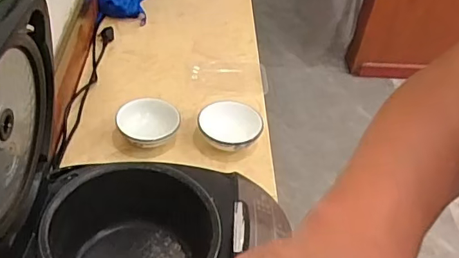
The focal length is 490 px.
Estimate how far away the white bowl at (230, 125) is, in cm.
90.7
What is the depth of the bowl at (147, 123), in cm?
90.6
